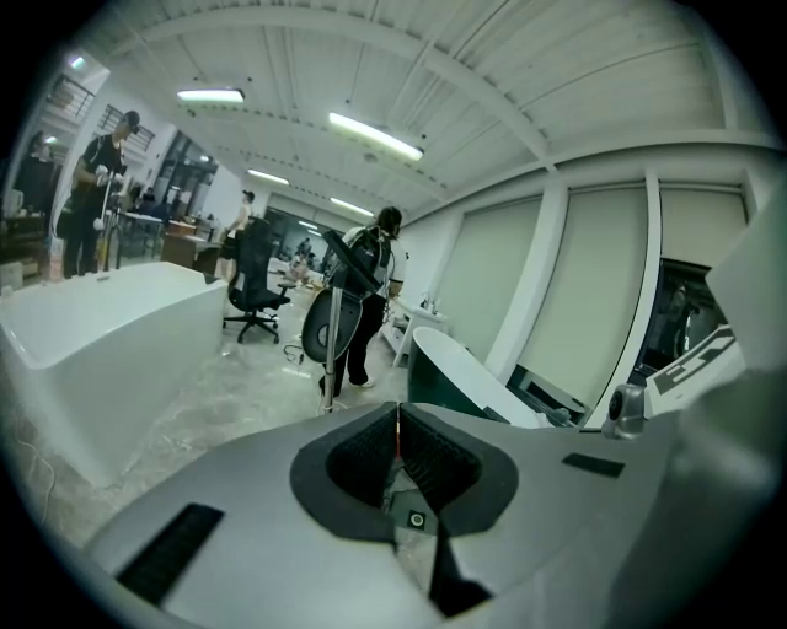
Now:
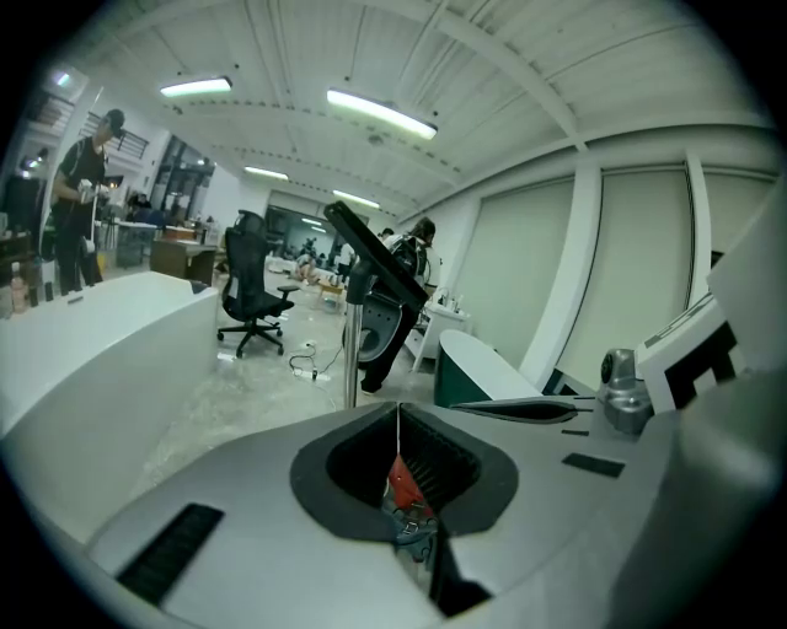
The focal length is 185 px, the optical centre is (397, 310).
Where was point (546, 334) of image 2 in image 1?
[507, 333]
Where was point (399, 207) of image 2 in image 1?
hidden
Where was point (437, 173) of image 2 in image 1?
[425, 188]
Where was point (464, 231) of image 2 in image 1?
[447, 241]
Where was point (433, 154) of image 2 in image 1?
[422, 171]
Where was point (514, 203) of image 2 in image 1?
[491, 218]
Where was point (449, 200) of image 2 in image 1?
[436, 213]
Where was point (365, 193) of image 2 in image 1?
[361, 202]
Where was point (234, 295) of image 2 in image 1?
[240, 288]
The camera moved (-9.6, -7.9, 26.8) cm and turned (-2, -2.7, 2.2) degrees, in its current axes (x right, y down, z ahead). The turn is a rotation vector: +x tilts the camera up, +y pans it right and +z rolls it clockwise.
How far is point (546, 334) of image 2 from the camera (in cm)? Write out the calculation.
Same point in image 1: (507, 333)
Lens distortion: too large to triangulate
Depth by eye ≈ 123.6 cm
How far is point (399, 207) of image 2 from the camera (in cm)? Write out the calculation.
Same point in image 1: hidden, so can't triangulate
Depth by eye ≈ 456.4 cm
